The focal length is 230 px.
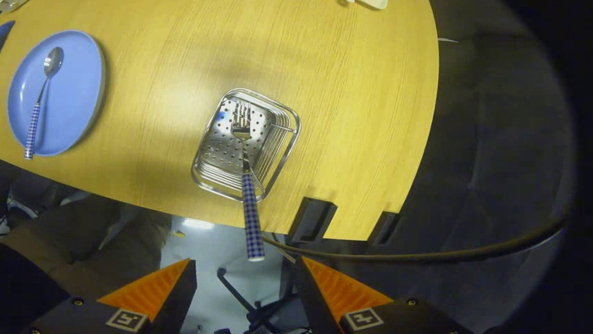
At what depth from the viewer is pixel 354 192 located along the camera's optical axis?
0.37 meters

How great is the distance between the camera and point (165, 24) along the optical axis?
7.96 inches

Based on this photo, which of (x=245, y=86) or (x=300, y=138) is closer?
(x=245, y=86)

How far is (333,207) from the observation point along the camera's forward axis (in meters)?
0.35

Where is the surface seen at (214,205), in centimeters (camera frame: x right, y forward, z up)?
(-11.7, 30.4, -6.3)

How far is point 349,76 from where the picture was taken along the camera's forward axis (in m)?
0.31

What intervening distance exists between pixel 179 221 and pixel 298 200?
0.96m

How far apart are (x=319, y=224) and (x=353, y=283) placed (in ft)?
0.80

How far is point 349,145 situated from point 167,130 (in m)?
0.26

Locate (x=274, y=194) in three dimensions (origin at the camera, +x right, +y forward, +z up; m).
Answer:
(-0.032, 0.327, -0.047)

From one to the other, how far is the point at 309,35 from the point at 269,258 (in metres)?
1.33

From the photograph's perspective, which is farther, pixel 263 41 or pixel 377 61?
pixel 377 61

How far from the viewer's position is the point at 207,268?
116.6 cm

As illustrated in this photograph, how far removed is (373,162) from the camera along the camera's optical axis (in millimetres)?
366

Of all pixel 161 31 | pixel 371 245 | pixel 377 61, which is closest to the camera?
pixel 161 31

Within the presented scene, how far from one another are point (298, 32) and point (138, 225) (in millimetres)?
680

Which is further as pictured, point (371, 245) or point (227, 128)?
point (371, 245)

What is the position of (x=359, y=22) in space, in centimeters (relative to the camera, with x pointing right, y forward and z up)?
(11.9, 28.5, 26.5)

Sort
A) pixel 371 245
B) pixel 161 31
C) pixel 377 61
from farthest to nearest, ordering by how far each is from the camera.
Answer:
pixel 371 245, pixel 377 61, pixel 161 31

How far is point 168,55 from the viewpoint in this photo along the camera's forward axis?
220 mm

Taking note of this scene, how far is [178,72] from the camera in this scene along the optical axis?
0.764ft

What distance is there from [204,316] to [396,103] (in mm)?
1918

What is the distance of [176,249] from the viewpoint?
1076mm
